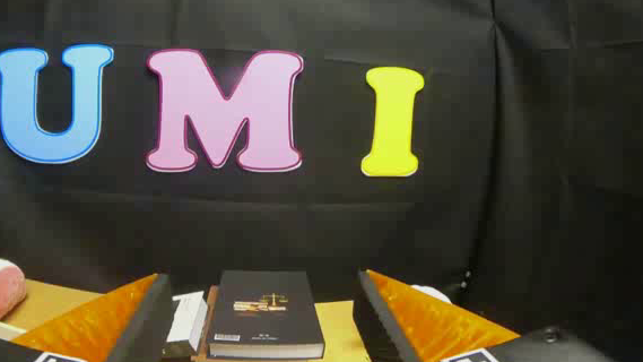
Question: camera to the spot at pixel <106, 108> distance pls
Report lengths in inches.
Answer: 29.5 inches.

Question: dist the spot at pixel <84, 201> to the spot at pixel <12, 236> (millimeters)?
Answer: About 261 millimeters, straight-line.

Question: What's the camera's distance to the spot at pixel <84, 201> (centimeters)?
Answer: Roughly 78.0 centimeters.

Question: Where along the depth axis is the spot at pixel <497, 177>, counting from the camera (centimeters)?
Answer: The spot at pixel <497, 177> sits about 105.4 centimeters away.

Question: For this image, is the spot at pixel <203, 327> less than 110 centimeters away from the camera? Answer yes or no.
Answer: yes

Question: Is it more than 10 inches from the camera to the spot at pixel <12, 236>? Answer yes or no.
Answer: yes

